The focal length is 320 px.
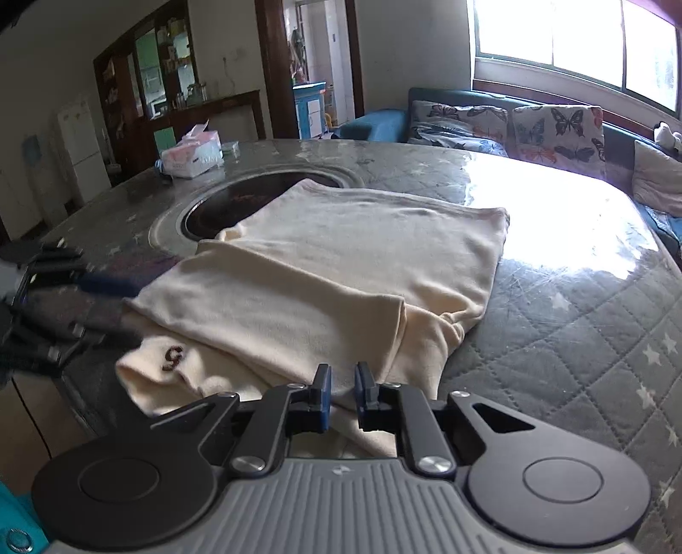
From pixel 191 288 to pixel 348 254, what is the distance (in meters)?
0.14

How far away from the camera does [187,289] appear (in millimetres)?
251

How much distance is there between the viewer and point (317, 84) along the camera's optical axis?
2.95 m

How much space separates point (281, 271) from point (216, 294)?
59 millimetres

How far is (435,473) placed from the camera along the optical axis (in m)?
0.05

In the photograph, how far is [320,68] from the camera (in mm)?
3618

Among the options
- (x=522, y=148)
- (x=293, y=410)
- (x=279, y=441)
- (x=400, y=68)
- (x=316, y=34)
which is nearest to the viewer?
(x=279, y=441)

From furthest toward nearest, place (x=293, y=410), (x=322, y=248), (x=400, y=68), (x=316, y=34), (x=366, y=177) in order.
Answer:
(x=316, y=34) → (x=400, y=68) → (x=366, y=177) → (x=322, y=248) → (x=293, y=410)

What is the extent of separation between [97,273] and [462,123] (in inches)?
75.37

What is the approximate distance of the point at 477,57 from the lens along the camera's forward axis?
186.2 centimetres

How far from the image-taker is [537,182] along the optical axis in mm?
429

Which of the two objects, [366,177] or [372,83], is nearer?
[366,177]

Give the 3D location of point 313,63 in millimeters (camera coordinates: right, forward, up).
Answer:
(-394, 3586, 3261)

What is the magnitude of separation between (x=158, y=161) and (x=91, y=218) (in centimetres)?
21.1

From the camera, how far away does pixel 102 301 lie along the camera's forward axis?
28.0cm

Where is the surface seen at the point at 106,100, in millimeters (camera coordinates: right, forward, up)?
(-3251, 2830, 2690)

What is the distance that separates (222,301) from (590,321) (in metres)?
0.30

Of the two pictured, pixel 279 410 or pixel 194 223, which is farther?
pixel 194 223

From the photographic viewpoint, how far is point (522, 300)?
0.23 meters

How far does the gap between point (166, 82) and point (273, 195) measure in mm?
3509

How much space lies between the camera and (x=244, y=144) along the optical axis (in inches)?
29.81

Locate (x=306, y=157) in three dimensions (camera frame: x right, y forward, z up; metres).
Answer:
(-0.068, 0.579, 0.270)

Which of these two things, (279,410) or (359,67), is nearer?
(279,410)
